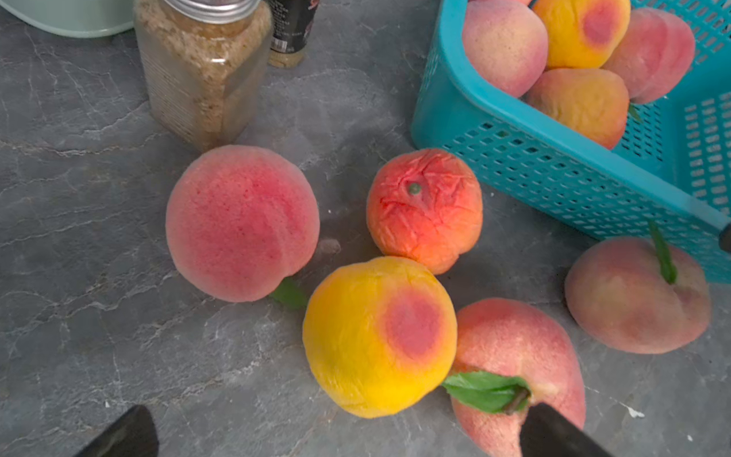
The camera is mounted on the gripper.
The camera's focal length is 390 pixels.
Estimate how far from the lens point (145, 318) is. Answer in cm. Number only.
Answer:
20.0
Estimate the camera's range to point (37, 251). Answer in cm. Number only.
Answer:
18.7
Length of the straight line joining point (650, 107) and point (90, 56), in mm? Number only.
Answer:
512
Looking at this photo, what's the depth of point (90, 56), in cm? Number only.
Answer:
21.8
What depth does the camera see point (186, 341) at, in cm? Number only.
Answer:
20.5
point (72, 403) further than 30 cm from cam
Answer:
No
